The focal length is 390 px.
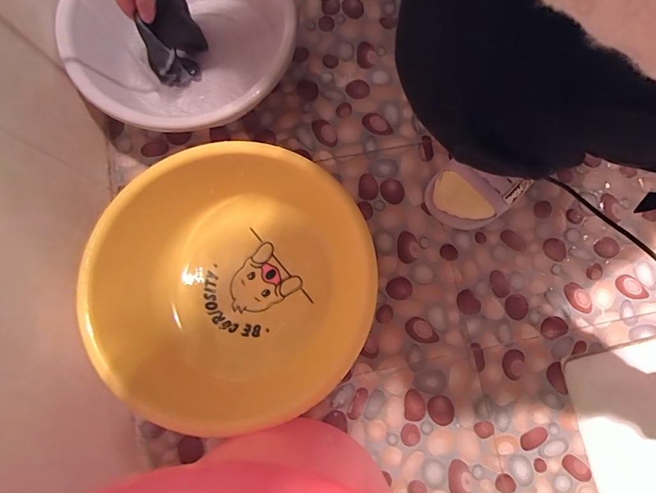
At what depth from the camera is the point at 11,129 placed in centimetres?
40.9

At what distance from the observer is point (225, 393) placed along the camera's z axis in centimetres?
46.7

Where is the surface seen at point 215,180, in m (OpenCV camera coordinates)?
(-0.138, -0.083, 0.502)

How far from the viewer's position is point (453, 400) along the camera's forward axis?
1.596 feet

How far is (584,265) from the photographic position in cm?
50.8

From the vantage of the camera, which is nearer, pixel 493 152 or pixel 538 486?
pixel 493 152

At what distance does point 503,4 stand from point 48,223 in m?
0.476

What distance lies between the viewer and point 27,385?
375 mm

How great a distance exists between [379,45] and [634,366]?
0.590 m

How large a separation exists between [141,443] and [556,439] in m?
0.519

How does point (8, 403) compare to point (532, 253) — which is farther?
point (532, 253)

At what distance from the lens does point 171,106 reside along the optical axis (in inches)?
22.91

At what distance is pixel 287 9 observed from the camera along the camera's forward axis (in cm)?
49.9

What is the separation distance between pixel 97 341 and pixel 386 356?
0.324 metres

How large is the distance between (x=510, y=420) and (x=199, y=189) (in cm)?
49.2

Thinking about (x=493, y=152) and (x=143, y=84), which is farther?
(x=143, y=84)

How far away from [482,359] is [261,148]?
1.262ft

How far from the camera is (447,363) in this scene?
0.496 m

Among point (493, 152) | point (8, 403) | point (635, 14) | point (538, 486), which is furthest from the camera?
point (538, 486)

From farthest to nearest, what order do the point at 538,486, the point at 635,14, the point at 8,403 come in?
1. the point at 538,486
2. the point at 8,403
3. the point at 635,14

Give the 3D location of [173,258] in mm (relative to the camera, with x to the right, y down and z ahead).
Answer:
(-198, 16, 528)

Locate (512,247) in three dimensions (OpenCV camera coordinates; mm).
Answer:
(260, 1, 519)

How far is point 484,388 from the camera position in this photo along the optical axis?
48.9 centimetres
